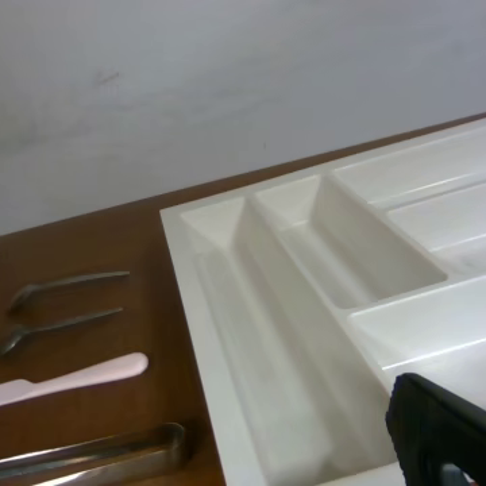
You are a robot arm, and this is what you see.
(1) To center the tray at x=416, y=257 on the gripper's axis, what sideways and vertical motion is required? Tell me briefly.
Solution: Move the gripper 0.163 meters right and 0.072 meters down.
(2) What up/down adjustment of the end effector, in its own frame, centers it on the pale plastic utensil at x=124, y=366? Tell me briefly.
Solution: It's 0.165 meters down in the gripper's frame.
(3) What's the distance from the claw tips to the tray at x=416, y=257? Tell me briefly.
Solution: 0.269 meters in a straight line.
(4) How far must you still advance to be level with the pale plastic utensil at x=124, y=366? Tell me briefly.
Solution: That'd be 0.195 meters.
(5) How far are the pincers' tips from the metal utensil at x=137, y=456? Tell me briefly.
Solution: 0.204 meters.
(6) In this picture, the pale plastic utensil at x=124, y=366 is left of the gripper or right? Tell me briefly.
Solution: Going by the photo, left.
